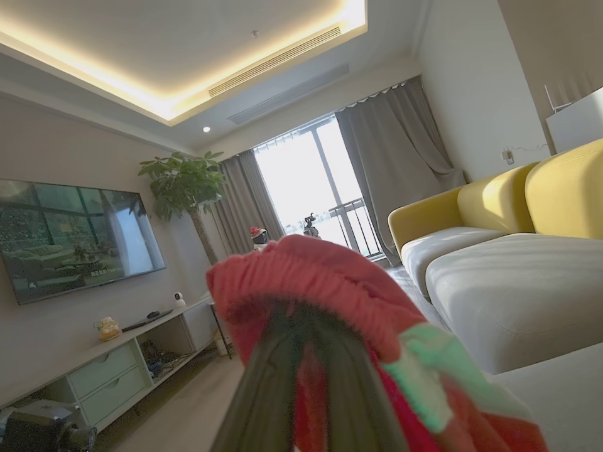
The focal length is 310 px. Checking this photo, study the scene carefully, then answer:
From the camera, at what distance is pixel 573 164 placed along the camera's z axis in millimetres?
1152

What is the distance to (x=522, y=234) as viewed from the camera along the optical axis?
1.524 metres

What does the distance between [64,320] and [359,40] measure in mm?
3614

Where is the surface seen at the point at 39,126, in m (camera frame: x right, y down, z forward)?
(-1.886, -0.718, 2.248)

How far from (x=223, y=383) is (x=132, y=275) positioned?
42.30 inches

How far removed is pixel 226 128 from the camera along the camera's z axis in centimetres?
425.9

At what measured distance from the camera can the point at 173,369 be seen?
2.137 meters

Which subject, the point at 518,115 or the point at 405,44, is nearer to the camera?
the point at 518,115

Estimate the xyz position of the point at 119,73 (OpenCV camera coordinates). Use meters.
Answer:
(-1.673, -1.403, 2.869)

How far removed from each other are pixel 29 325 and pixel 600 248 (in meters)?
2.557

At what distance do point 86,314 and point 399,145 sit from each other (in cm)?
347.6

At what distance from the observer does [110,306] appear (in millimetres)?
2211

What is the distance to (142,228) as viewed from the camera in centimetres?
268.5

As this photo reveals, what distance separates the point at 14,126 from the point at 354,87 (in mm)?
3439

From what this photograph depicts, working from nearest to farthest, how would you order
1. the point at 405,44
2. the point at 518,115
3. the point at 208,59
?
the point at 518,115, the point at 208,59, the point at 405,44

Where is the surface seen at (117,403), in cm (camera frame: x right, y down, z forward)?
(-98.9, 95.7, 168.4)

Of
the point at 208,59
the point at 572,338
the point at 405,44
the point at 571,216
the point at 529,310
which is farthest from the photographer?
the point at 405,44

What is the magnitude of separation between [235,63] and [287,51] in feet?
1.861

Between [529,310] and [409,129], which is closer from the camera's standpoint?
[529,310]

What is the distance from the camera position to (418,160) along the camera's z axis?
3684 mm

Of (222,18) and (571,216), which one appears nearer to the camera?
(571,216)

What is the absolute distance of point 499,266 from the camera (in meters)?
1.110

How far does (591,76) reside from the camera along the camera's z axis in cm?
163.9
